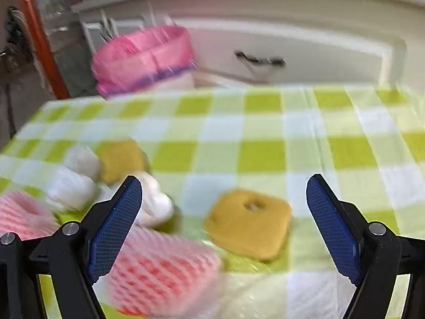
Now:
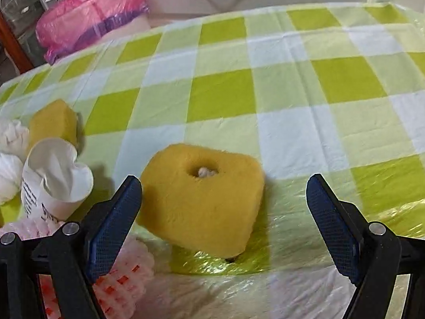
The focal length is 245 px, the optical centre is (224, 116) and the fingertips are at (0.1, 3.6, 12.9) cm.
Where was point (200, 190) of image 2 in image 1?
[251, 218]
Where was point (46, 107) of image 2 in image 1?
[118, 142]
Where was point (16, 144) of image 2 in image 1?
[87, 167]
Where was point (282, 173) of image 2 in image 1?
[302, 213]
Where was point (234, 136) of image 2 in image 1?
[272, 187]
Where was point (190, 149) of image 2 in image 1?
[246, 193]
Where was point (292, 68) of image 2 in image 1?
[313, 140]
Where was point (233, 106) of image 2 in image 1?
[271, 165]
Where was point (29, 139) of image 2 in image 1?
[100, 165]
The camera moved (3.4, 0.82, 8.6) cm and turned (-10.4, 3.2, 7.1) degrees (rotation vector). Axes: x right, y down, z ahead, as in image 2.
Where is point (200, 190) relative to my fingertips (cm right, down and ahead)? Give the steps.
Match in image 1: (251, 218)
Lens distortion: too large to triangulate
Depth by eye ≈ 11.6 cm
Right of the camera = (x - centre x) × depth / focal length = (200 - 224) × 11.6 / 245 = -1.1 cm
Down from the camera = (y - centre y) × depth / focal length = (190 - 116) × 11.6 / 245 = 3.5 cm
Offset = (right, down, depth) - fingertips = (-1.1, 3.5, 11.6) - (0.1, 3.6, 12.9) = (-1.2, -0.1, -1.3) cm
Between the fingers? yes
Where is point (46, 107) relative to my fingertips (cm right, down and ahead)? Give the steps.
Match in image 1: (118, 142)
Lens distortion: too large to triangulate
Depth by eye ≈ 20.6 cm
Right of the camera ≈ -18.6 cm
Down from the camera ≈ -0.9 cm
Offset = (right, down, depth) - fingertips = (-18.6, -0.9, 20.6) - (0.1, 3.6, 12.9) = (-18.7, -4.5, 7.7) cm
Between the fingers? no
